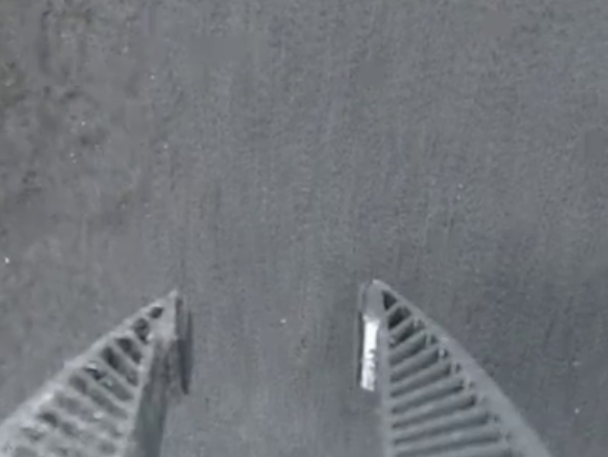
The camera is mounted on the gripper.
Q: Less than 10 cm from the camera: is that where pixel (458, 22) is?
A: no
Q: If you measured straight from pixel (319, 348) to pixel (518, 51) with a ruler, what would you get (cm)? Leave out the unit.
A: 10.2
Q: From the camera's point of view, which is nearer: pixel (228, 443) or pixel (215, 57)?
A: pixel (228, 443)
